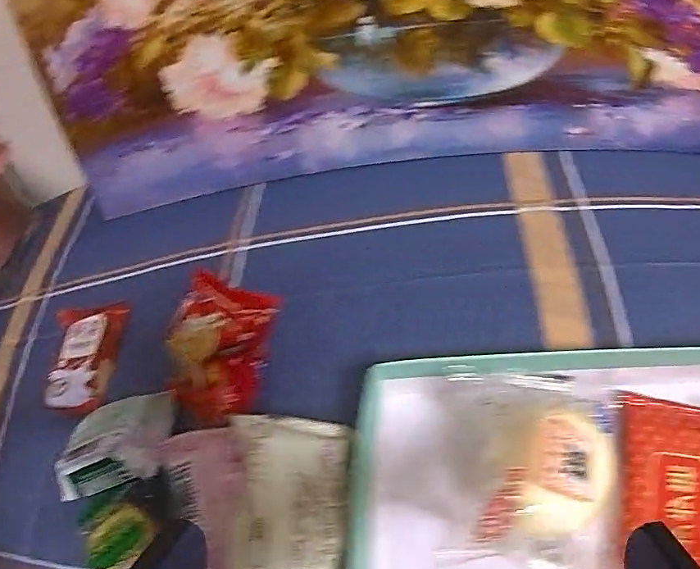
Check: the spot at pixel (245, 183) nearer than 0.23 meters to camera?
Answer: no
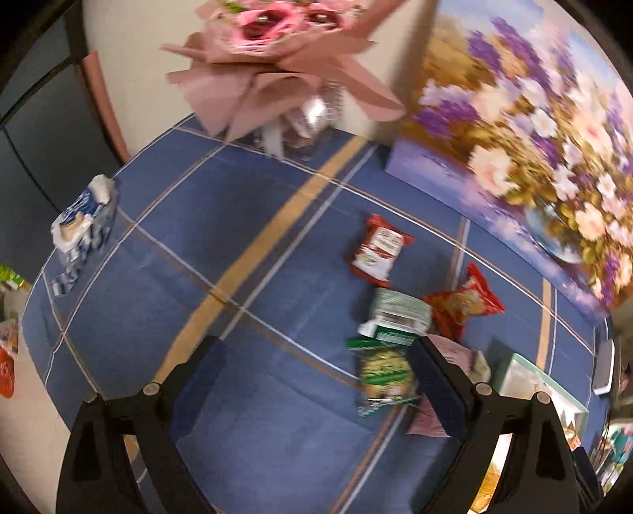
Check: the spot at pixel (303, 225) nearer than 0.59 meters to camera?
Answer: yes
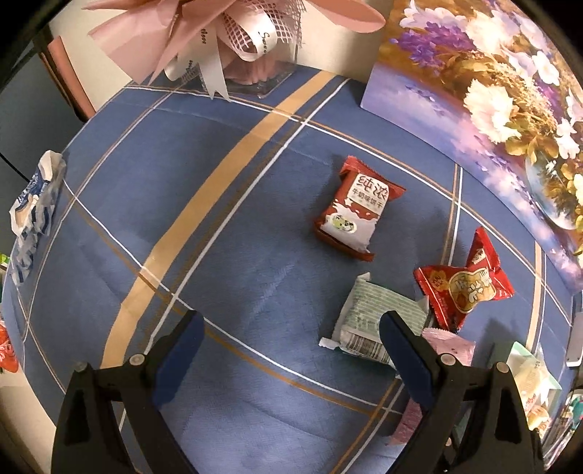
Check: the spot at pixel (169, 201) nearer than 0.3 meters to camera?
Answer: yes
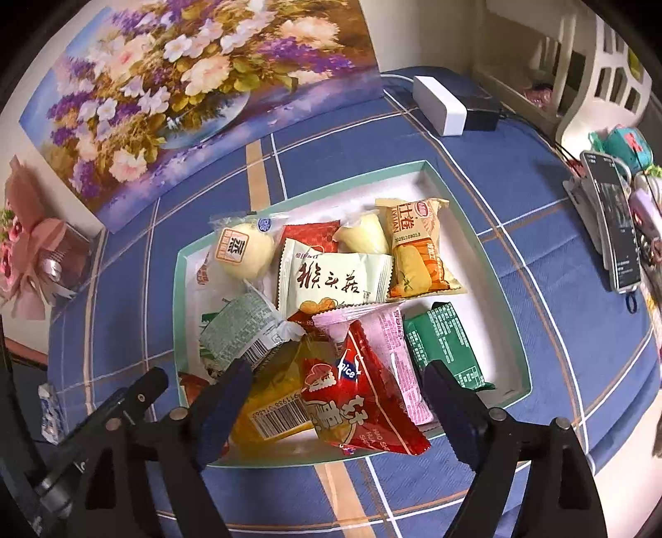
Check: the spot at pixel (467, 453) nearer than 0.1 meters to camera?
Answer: yes
